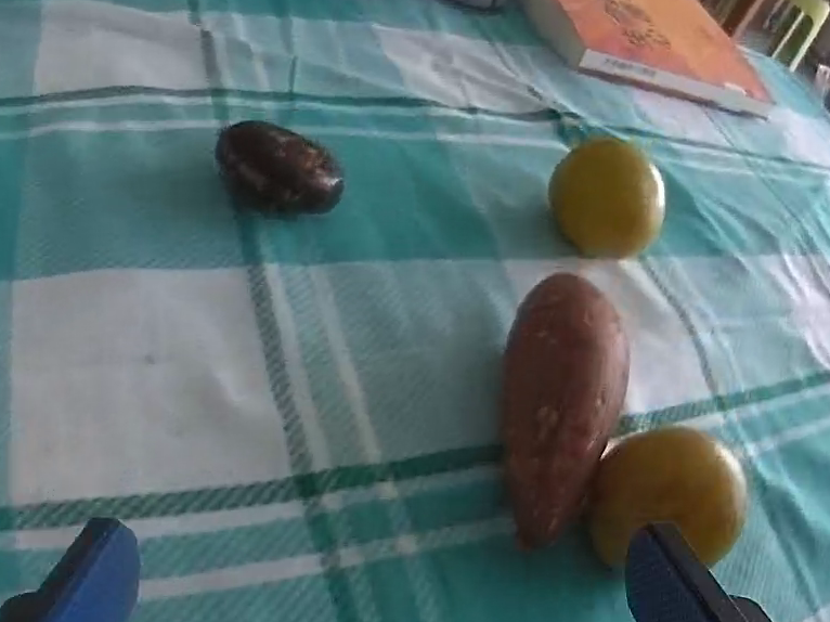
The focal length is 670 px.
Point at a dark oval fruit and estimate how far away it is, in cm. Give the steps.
Position in the image: (275, 169)
Endpoints: (215, 155), (345, 187)
Apparent span = sqrt((345 - 215)^2 + (187 - 155)^2) = 134 px
Real span ≈ 4.6 cm
Distance = focal length * real span / apparent span = 670 * 4.6 / 134 = 23.0 cm
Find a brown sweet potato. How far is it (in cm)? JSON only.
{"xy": [559, 406], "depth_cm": 18.3}
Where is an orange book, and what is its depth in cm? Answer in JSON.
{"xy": [647, 20], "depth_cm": 42.0}
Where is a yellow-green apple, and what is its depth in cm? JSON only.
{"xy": [672, 493], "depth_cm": 16.8}
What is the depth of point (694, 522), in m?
0.167
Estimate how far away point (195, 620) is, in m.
0.151
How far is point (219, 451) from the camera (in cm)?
17.9
